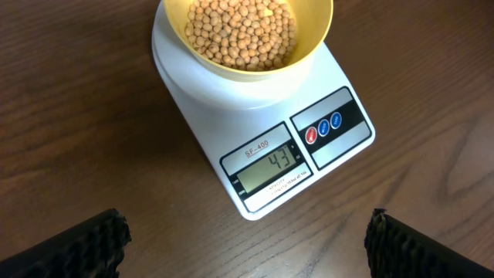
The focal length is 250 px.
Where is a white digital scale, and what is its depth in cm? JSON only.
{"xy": [282, 127], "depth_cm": 22.3}
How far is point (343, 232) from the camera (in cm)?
23.7
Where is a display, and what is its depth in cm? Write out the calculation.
Location: (270, 166)
Opposite edges: (241, 184), (290, 153)
Span in pixels = sqrt((290 - 241)**2 + (184 - 153)**2) = 58 px
Actual span ~ 5.1 cm
Depth = focal length * actual span / span in pixels = 250 * 5.1 / 58 = 22.0 cm
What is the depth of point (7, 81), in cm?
22.0
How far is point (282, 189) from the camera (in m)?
0.219
